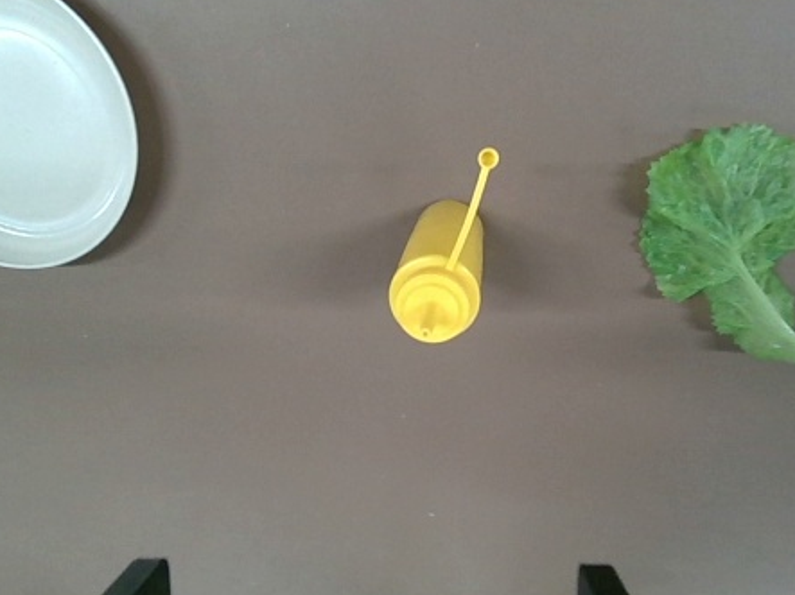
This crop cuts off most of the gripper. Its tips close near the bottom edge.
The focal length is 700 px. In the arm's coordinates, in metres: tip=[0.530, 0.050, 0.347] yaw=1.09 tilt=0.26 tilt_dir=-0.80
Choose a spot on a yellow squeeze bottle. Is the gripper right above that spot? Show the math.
Yellow squeeze bottle: at (435, 287)
Going straight down, the gripper lands at: (433, 306)
Offset right in the picture ≈ 0.001 m
Offset up in the picture ≈ 0.009 m
Picture right, in the arm's axes = (cos(yaw), sin(yaw)) = (cos(1.09), sin(1.09)) = (0.462, 0.887)
Picture up, in the arm's axes = (-sin(yaw), cos(yaw)) = (-0.887, 0.462)
Move = offset right × picture right + offset up × picture up = 0.001 × (0.462, 0.887) + 0.009 × (-0.887, 0.462) = (-0.008, 0.005) m
New position = tip + move = (0.530, 0.050) + (-0.008, 0.005) = (0.522, 0.055) m
Length of the move = √((-0.008)² + 0.005²) = 0.009 m
Lined up (within 0.02 m)? 0.009 < 0.02, so yes
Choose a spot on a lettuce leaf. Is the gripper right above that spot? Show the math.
Lettuce leaf: at (734, 190)
Going straight down, the gripper lands at: (433, 306)
Offset right in the picture ≈ 0.185 m
Offset up in the picture ≈ 0.036 m
Picture right, in the arm's axes = (cos(yaw), sin(yaw)) = (cos(1.09), sin(1.09)) = (0.462, 0.887)
Picture up, in the arm's axes = (-sin(yaw), cos(yaw)) = (-0.887, 0.462)
Move = offset right × picture right + offset up × picture up = 0.185 × (0.462, 0.887) + 0.036 × (-0.887, 0.462) = (0.054, 0.181) m
New position = tip + move = (0.530, 0.050) + (0.054, 0.181) = (0.584, 0.231) m
Length of the move = √(0.054² + 0.181²) = 0.189 m
Lined up (within 0.02 m)? 0.189 ≥ 0.02, so no
